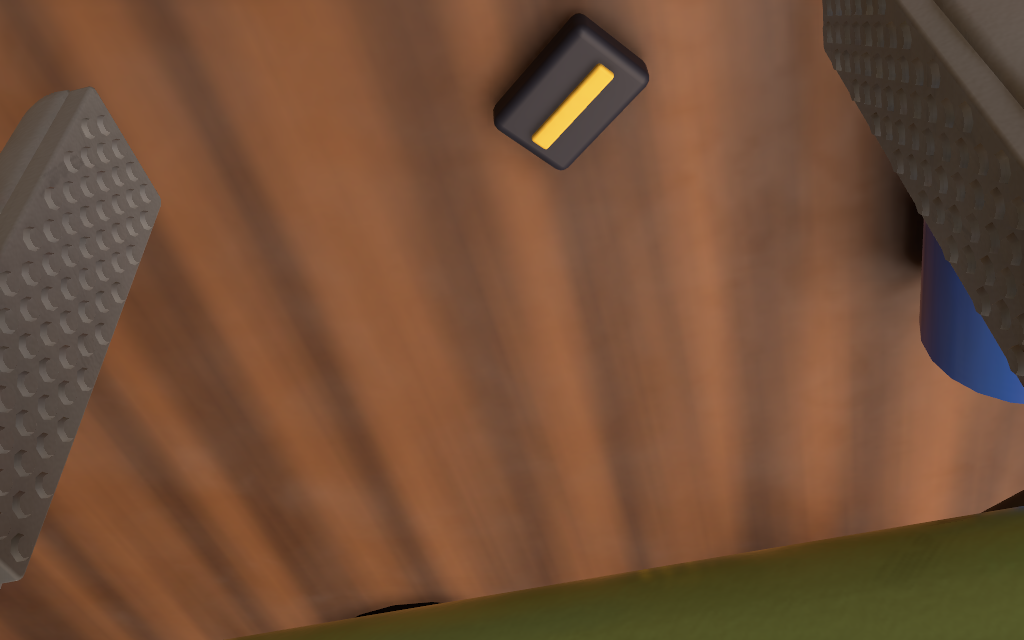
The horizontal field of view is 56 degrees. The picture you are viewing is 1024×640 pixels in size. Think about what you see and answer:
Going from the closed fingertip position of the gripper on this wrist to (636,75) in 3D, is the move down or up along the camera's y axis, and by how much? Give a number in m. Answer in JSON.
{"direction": "up", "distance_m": 0.031}

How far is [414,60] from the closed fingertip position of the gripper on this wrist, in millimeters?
142

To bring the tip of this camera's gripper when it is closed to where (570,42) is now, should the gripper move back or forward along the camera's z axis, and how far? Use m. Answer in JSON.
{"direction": "forward", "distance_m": 0.121}

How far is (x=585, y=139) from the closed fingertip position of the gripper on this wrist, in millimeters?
145

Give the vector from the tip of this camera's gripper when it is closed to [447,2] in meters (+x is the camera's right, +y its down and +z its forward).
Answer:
(-0.010, -0.051, 0.124)

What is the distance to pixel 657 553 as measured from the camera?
1.453 feet

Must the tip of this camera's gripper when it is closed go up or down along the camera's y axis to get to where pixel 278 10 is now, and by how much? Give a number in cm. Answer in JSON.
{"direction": "up", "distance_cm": 4.8}

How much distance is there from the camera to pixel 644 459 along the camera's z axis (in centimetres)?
39.8

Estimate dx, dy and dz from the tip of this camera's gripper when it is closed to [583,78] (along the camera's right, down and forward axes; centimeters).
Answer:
(2.8, -3.0, 12.8)

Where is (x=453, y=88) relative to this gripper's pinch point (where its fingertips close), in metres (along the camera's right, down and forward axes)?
(-0.010, -0.031, 0.142)

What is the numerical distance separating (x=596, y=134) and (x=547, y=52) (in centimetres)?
2.8

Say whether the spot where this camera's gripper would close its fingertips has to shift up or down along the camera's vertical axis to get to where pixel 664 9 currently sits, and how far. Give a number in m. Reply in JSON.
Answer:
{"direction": "up", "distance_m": 0.050}

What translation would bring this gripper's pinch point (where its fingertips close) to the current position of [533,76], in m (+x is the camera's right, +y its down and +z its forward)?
(0.014, -0.031, 0.129)

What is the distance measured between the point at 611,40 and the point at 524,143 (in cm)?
3.8

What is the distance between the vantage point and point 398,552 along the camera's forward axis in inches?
17.11

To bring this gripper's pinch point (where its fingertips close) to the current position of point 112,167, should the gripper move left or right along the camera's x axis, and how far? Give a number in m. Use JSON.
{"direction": "left", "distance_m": 0.051}

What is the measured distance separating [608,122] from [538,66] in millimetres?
27

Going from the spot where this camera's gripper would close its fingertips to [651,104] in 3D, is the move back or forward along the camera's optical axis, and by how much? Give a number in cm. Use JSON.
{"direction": "forward", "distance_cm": 14.8}

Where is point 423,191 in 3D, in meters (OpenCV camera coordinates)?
(-0.028, -0.041, 0.306)

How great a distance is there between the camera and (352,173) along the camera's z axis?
30.1 cm
